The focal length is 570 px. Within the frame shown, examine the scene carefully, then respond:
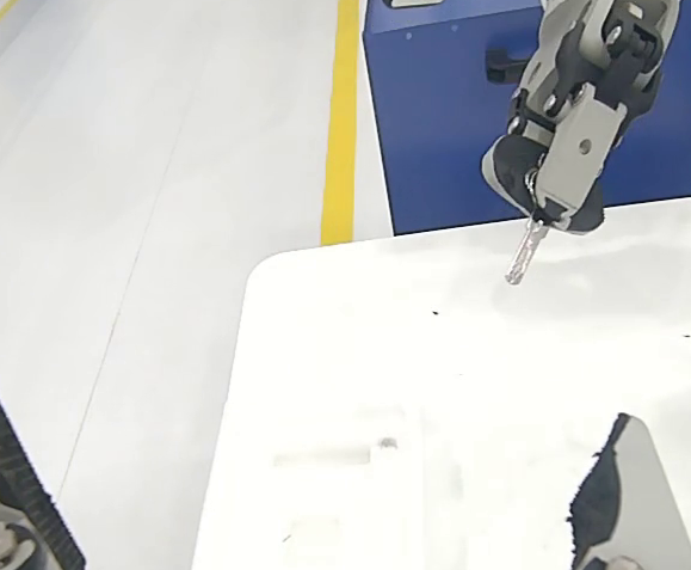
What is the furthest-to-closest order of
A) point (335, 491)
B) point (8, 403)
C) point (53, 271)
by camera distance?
1. point (53, 271)
2. point (8, 403)
3. point (335, 491)

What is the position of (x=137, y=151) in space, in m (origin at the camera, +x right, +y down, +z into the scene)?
(-0.808, -0.516, 2.305)

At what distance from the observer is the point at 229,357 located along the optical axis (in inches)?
58.29

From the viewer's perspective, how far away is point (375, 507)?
0.468 m

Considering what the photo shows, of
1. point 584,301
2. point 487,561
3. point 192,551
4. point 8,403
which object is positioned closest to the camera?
point 487,561

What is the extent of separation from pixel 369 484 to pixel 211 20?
2986 millimetres

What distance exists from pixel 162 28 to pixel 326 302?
9.456 feet

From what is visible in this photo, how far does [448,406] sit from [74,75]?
3008 millimetres

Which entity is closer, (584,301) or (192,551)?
(584,301)

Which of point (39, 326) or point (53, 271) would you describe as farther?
point (53, 271)

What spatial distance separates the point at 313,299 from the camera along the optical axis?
714mm

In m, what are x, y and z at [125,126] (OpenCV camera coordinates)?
(-0.912, -0.654, 2.470)

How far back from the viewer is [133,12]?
335.9 centimetres

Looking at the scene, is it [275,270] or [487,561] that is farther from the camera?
[275,270]

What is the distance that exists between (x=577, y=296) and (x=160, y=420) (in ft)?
3.535

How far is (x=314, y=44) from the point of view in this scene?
2604 mm

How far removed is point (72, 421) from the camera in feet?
4.671

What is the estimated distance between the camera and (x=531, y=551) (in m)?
0.451

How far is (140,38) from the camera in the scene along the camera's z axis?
120.86 inches

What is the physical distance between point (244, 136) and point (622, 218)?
1.724 m

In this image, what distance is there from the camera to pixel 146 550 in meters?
1.134

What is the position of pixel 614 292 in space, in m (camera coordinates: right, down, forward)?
(0.291, 0.008, 0.635)

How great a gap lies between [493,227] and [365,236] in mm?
973
